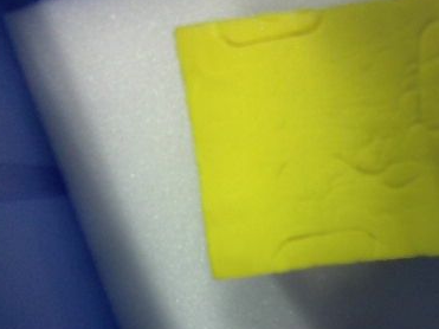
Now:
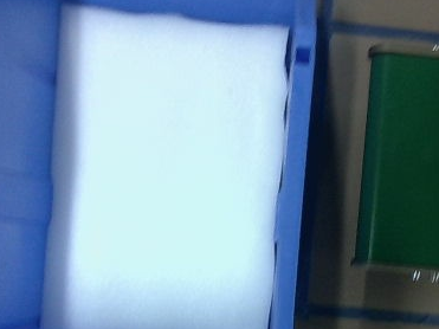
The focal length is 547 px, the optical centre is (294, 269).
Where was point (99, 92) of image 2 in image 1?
[161, 187]
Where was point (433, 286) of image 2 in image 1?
out of view
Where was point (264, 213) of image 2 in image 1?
out of view
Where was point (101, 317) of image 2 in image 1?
out of view
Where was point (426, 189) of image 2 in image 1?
out of view
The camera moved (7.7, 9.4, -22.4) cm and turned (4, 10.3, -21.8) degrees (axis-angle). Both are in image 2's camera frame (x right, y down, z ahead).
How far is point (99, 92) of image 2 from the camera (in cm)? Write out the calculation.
Same point in image 1: (161, 187)
Lens distortion: small
Corrected for the turn = (161, 187) rotated by (-4, -10.3, 21.8) degrees = (91, 157)
Shift in y = 157 − 92 = 65 px
Pixels from centre = 157 − 269 = -112 px
Depth = (focal length × move down − pixels from centre × move ahead) ÷ shift = (547 × 9.4 − (-112) × (-22.4)) ÷ 65 = (5141.8 − 2508.8) ÷ 65 = 2633 ÷ 65 = 40.5 cm
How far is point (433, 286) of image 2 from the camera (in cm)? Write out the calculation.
Same point in image 1: out of view, so can't triangulate
Depth ≈ 45.4 cm
